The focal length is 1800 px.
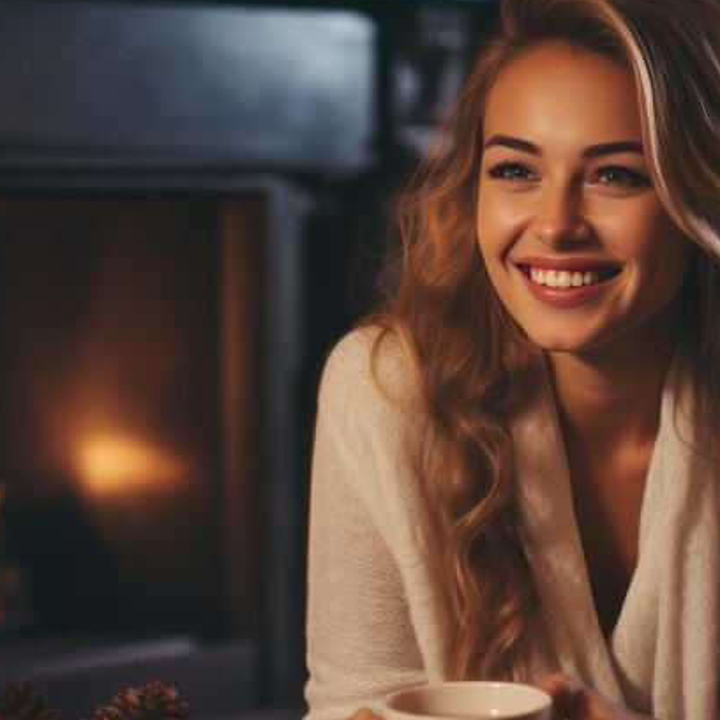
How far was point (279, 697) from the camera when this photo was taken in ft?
8.98

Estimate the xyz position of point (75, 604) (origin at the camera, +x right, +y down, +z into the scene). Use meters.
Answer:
(-0.45, 0.38, 2.81)

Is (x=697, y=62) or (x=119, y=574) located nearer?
(x=697, y=62)

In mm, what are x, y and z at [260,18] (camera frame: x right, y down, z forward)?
(-148, -507, 2683)

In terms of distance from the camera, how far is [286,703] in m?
2.74

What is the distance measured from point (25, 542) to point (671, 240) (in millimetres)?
1535

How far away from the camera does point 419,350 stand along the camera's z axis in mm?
1568

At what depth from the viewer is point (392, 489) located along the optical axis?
1.50m

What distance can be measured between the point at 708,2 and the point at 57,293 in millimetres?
1438

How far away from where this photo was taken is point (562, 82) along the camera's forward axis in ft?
4.86

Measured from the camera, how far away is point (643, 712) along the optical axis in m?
1.56

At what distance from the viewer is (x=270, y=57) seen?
270 centimetres

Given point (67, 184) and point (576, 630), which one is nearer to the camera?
point (576, 630)

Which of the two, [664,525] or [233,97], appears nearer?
[664,525]

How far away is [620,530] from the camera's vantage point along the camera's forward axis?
1624 millimetres

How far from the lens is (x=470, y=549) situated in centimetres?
151

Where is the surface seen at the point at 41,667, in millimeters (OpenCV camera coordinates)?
(-446, 431, 2516)

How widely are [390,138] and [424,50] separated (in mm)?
156

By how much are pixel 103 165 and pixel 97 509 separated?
0.58 m

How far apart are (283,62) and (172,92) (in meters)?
0.21

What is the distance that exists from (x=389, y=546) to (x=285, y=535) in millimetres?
1239
